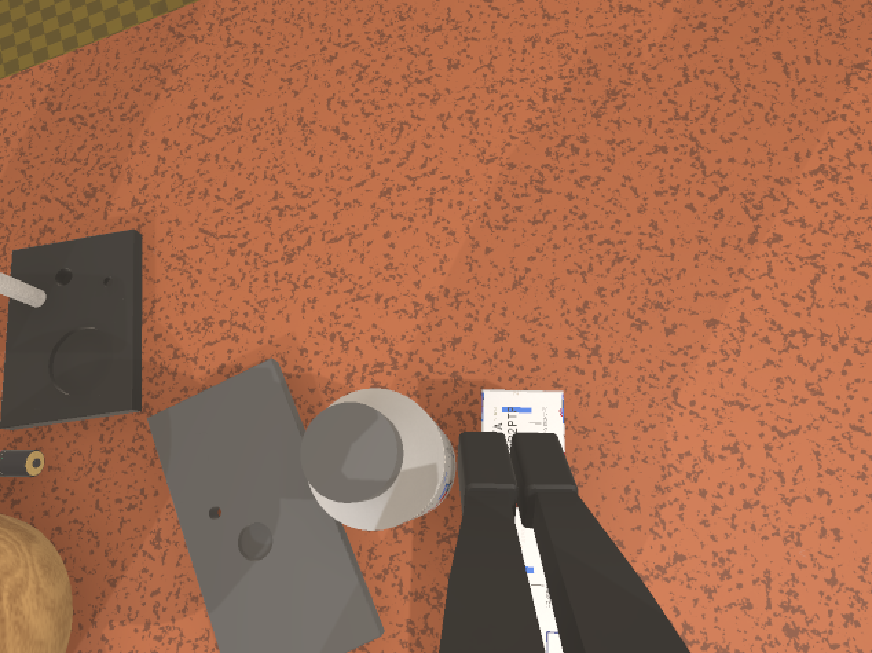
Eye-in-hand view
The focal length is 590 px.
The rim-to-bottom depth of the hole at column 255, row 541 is 0.2 inches.
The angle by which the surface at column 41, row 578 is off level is 79°.
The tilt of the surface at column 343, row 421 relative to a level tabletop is 0°.
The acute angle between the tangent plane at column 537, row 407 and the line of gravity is 90°.
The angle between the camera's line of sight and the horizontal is 74°.
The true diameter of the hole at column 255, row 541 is 0.7 inches.
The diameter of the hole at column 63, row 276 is 0.4 inches.
